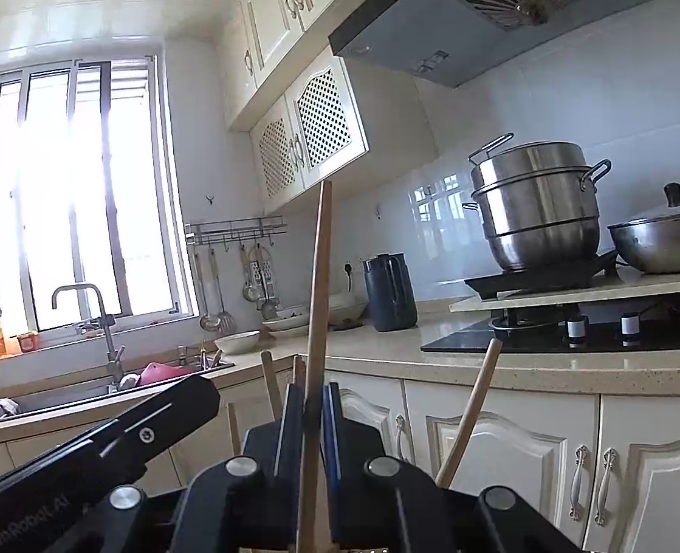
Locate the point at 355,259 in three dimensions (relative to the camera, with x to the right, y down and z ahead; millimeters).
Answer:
(72, -80, 1711)

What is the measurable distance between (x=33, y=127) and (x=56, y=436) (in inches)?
54.88

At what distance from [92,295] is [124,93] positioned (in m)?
0.996

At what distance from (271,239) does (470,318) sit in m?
0.982

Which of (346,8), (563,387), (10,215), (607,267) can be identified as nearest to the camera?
(563,387)

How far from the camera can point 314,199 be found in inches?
59.09

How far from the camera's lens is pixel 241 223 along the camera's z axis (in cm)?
159.3

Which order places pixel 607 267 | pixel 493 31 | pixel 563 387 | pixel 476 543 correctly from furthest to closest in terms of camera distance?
pixel 493 31 > pixel 607 267 > pixel 563 387 > pixel 476 543

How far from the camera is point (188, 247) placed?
1.449 meters

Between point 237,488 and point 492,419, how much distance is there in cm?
59.2

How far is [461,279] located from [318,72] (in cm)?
88.5

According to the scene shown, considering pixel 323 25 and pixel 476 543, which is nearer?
pixel 476 543

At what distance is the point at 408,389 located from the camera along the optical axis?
708mm

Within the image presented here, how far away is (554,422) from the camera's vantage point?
0.457 m

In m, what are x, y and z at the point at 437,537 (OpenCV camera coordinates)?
(0.019, 0.048, 0.056)

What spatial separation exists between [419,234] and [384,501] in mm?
1380

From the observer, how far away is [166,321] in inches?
54.98

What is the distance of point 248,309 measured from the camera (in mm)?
1558

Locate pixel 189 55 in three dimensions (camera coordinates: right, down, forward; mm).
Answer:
(-729, -1131, 1542)

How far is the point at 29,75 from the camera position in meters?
1.133

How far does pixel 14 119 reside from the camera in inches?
43.64

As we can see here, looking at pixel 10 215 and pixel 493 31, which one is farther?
pixel 10 215

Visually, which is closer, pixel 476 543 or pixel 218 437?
pixel 476 543
